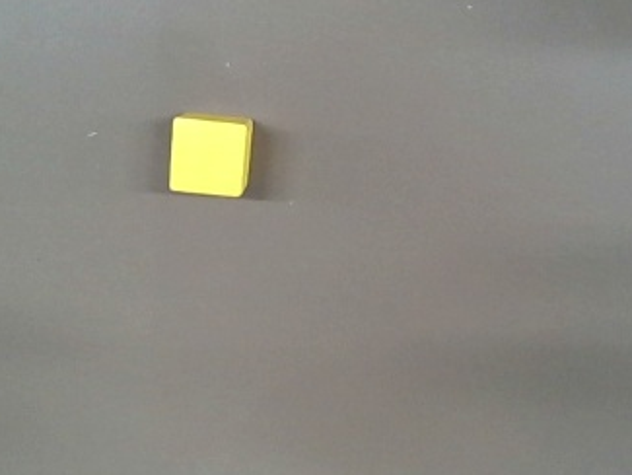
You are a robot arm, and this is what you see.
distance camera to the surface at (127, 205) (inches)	22.1
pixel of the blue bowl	not in frame
